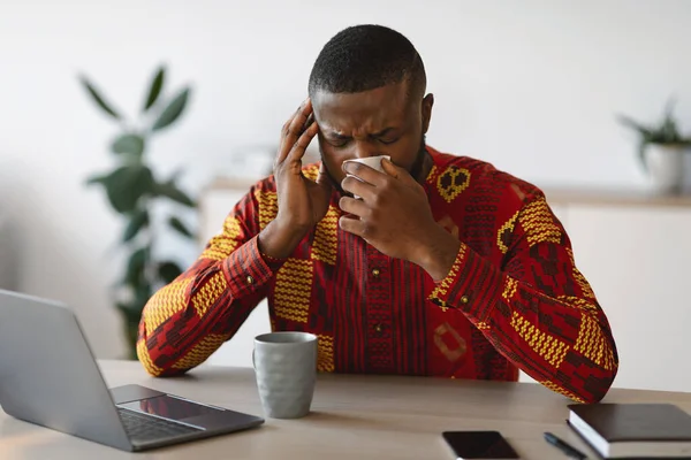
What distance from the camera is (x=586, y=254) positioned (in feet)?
9.35

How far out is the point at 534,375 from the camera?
4.62ft

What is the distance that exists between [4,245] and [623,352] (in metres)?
2.29

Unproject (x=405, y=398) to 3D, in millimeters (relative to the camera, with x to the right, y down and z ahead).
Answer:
(90, 251, 1371)

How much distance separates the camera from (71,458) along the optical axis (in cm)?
110

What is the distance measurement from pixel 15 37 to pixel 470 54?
1.68 m

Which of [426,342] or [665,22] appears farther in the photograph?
[665,22]

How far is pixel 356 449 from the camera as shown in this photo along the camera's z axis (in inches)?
44.6

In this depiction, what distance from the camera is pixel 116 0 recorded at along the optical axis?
132 inches

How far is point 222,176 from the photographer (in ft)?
10.5

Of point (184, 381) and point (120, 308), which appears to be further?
point (120, 308)

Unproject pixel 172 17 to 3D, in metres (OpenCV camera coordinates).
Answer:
(-0.63, -0.77, 3.32)

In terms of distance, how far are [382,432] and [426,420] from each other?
83 mm

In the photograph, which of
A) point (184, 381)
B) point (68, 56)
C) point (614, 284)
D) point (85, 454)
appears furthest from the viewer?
point (68, 56)

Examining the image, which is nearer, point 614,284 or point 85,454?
point 85,454

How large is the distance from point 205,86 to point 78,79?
47cm

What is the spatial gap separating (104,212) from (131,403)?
225 cm

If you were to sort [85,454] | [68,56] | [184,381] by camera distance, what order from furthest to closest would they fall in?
[68,56] → [184,381] → [85,454]

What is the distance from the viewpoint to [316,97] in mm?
1511

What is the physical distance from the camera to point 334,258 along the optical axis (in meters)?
1.68

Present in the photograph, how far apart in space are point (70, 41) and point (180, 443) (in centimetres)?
257

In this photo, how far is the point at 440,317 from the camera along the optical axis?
64.6 inches

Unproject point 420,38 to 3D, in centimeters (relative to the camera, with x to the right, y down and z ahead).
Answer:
(26, -66, 317)
